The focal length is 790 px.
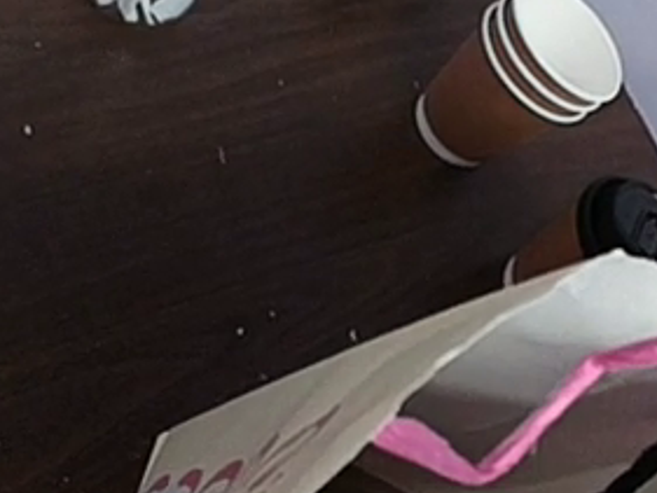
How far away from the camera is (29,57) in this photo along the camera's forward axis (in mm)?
400

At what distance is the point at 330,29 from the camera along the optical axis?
515mm

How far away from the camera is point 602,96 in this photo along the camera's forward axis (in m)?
0.434

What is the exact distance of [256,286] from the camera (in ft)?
1.361

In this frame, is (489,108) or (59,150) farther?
(489,108)

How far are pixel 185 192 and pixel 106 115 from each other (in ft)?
0.199

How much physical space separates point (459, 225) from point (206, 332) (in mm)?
192

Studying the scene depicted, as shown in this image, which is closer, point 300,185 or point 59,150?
point 59,150

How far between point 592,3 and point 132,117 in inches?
20.46

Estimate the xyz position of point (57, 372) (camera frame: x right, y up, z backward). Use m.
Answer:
(-0.126, -0.056, -0.347)

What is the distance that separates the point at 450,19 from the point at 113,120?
0.288 metres

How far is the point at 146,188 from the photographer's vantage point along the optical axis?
1.331 feet

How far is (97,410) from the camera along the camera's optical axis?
0.349m

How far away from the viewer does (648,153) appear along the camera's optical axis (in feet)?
2.136

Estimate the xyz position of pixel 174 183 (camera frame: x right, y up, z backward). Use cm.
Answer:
(-8.3, 3.4, -41.5)

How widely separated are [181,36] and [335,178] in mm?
127

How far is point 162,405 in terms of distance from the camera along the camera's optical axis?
0.364 metres

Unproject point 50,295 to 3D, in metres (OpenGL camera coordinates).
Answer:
(-0.133, -0.021, -0.359)

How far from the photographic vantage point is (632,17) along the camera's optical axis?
707mm

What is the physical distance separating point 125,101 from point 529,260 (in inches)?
10.19
